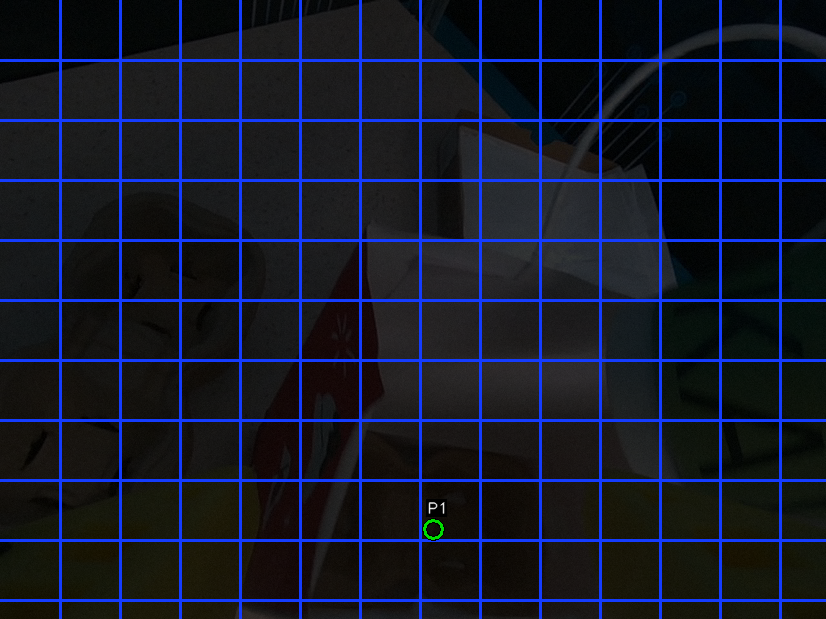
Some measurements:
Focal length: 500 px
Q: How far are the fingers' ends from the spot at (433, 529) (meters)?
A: 0.275 meters
